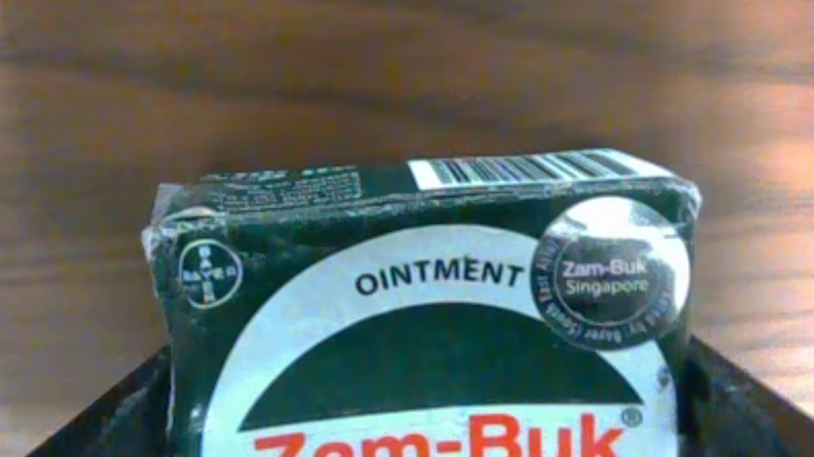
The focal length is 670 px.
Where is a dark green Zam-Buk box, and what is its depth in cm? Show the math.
Position in the image: (425, 309)
Edge pixels: (172, 338), (687, 338)
Apparent size = 687 - 172 = 515 px
Actual size ~ 5.7 cm
Distance = focal length * actual size / apparent size = 670 * 5.7 / 515 = 7.4 cm
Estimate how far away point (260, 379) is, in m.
0.07
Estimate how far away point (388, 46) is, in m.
0.10
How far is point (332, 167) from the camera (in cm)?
9.7
